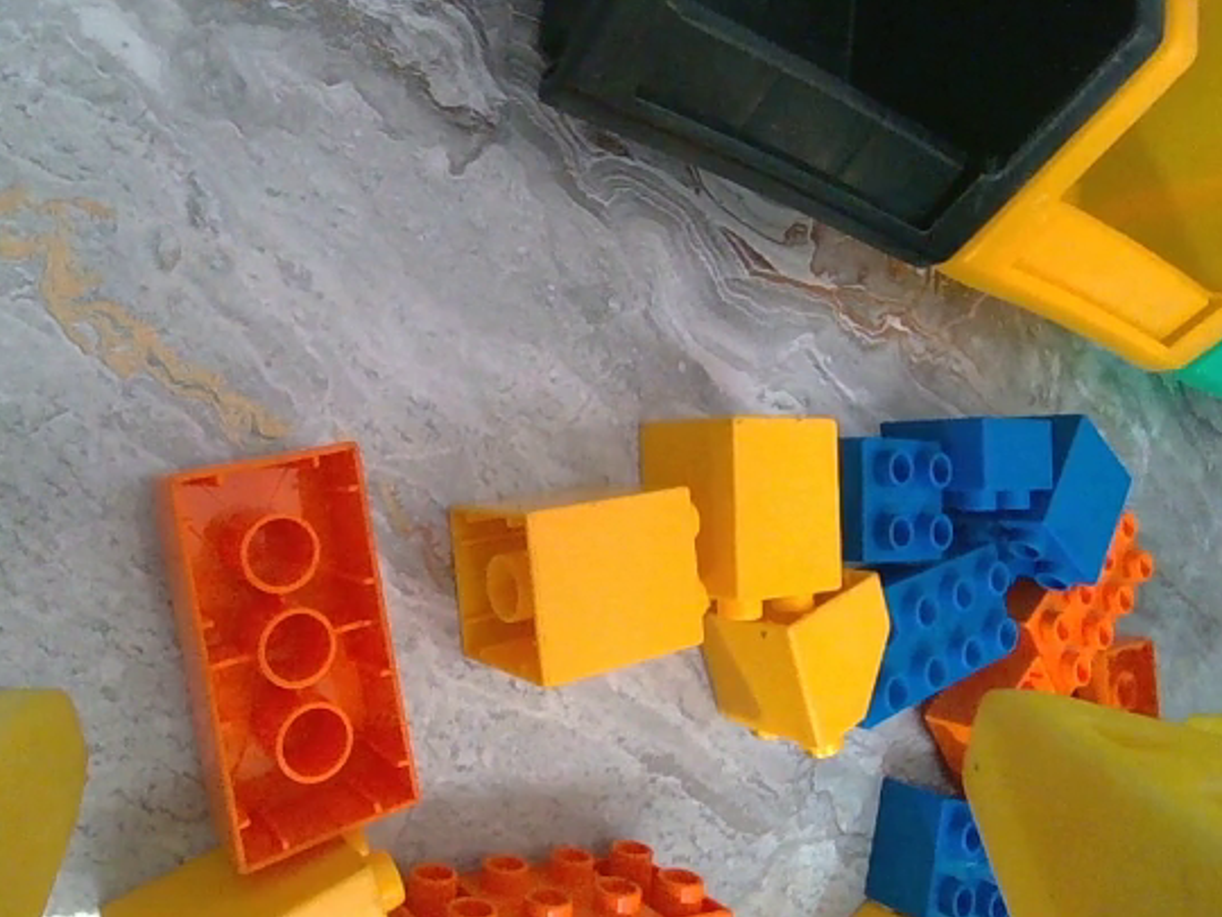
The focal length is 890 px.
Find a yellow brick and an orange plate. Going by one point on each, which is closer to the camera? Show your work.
Yellow brick: at (759, 474), depth ≈ 18.6 cm
Orange plate: at (270, 542), depth ≈ 15.1 cm
Compare the depths: 15.1 < 18.6
Closer: orange plate
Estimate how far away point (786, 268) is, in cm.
23.9
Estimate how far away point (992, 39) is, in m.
0.21
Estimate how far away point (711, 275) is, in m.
0.23
